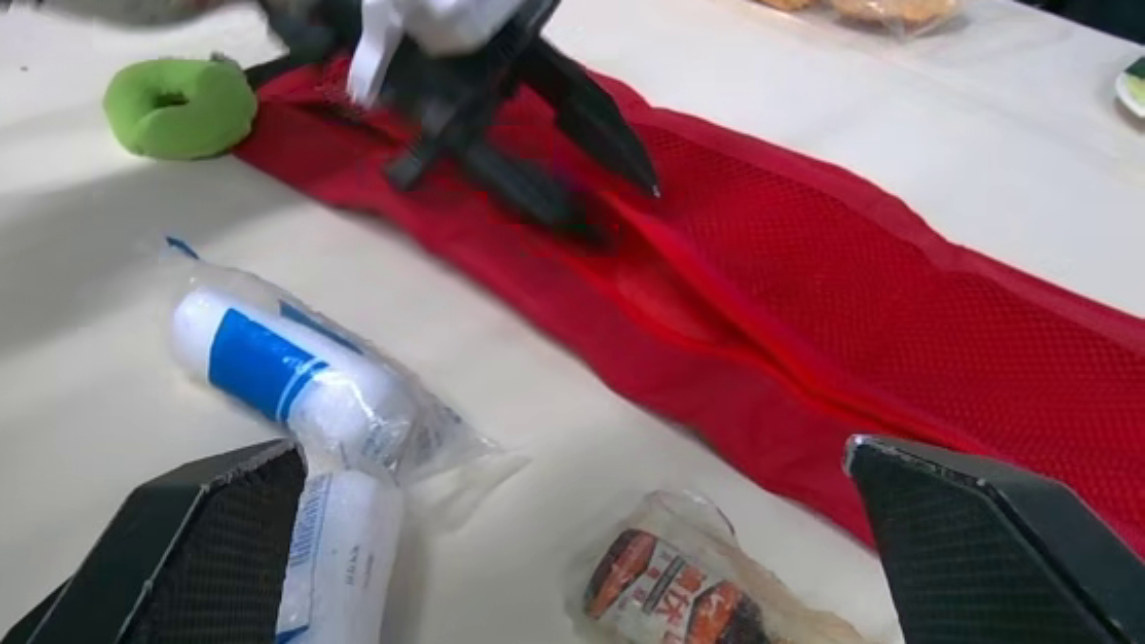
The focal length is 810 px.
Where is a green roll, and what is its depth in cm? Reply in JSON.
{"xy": [169, 108], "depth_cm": 35.4}
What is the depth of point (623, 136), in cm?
32.3
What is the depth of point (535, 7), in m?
0.270
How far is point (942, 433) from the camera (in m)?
0.266
